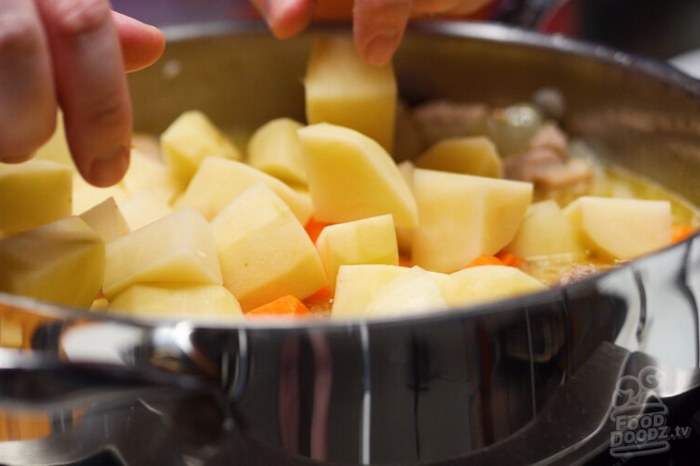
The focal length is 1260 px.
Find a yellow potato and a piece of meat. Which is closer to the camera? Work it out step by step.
Yellow potato: at (265, 250), depth ≈ 33.6 cm
Piece of meat: at (548, 162), depth ≈ 44.2 cm
Comparison: 33.6 < 44.2
Answer: yellow potato
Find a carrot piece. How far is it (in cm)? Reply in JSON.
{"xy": [280, 308], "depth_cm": 32.7}
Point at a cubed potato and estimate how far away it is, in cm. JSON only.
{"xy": [234, 183], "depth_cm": 37.4}
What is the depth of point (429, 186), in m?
0.368
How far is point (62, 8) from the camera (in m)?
0.285
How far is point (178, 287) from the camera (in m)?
0.319
